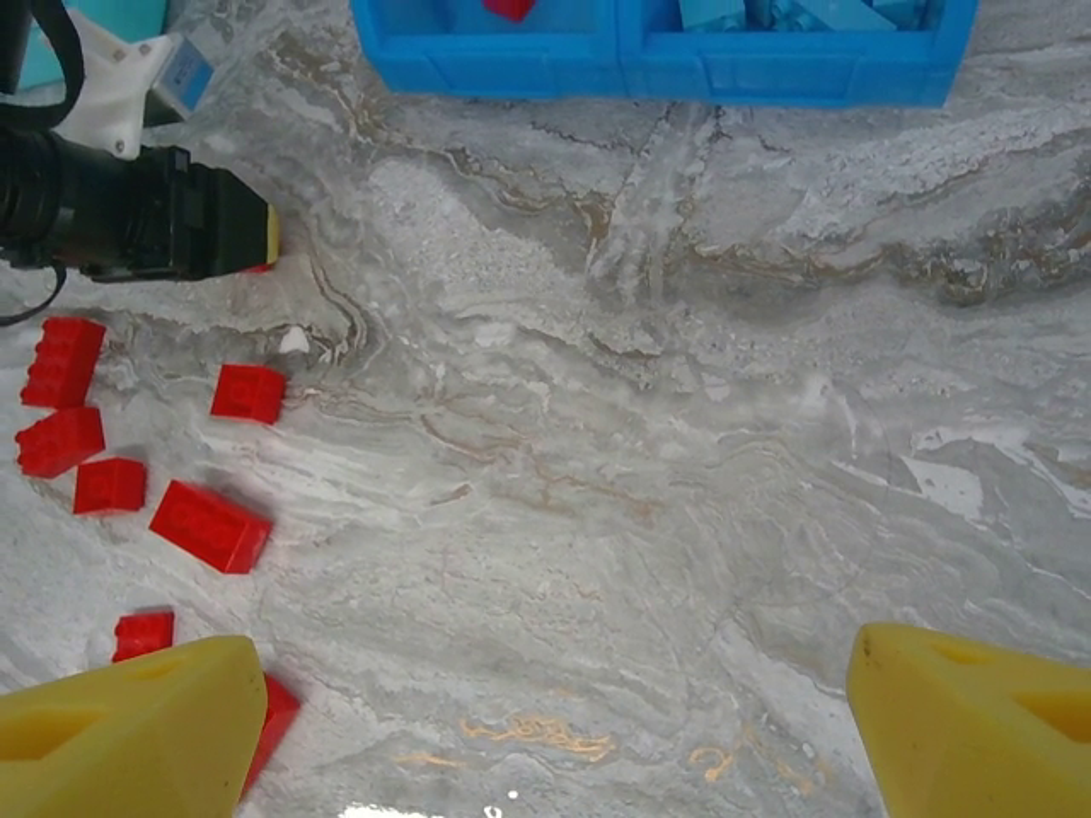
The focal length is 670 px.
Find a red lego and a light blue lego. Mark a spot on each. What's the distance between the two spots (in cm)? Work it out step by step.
Red lego: pixel (222, 532), depth ≈ 36.6 cm
Light blue lego: pixel (710, 24), depth ≈ 34.6 cm
Gap in the image plane ≈ 37.8 cm
Depth gap = 36.6 − 34.6 = 2.0 cm
Straight-line distance = √(gap in the image plane² + depth gap²) = √(37.8² + 2.0²) = 37.9 cm
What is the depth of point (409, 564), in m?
0.354
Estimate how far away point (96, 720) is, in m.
0.068
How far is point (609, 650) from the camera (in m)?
0.315
